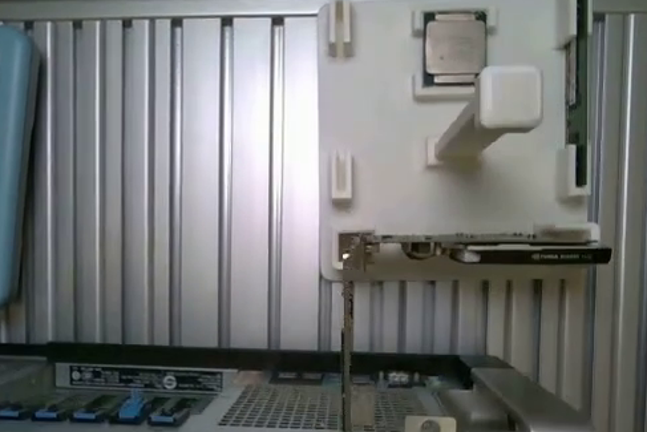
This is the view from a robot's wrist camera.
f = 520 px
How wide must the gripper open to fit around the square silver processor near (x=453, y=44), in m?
About 0.043m
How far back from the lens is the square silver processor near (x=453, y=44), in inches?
About 14.6in
